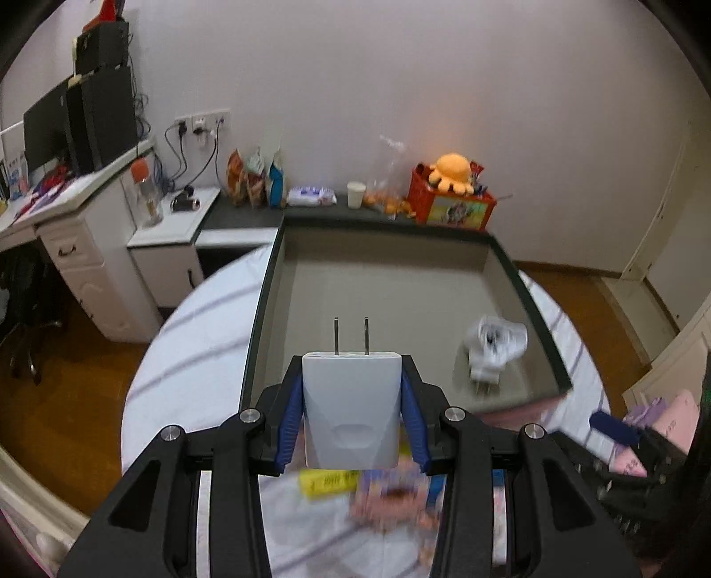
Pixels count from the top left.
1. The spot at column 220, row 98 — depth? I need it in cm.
78.5 cm or so.
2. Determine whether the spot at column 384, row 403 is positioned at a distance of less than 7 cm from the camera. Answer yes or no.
No
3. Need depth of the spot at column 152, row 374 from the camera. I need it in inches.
I'd estimate 8.3 in.
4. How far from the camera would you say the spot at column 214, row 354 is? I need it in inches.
Approximately 9.4 in.
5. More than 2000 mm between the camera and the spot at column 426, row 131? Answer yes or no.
No
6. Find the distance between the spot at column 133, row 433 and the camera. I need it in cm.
Maybe 16.7 cm.
